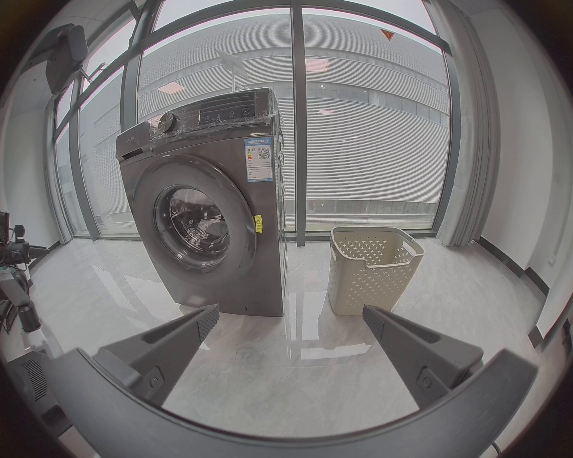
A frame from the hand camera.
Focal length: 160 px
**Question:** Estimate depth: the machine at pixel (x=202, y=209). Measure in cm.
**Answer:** 47 centimeters

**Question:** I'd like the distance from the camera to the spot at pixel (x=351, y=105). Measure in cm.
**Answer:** 84 centimeters

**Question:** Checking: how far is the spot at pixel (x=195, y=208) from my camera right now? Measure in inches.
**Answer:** 19 inches

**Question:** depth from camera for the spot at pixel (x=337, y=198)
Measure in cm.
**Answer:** 116 centimeters

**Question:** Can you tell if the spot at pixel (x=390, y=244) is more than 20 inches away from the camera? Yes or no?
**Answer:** yes

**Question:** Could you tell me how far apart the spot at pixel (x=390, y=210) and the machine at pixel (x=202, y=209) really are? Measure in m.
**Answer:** 1.40 meters

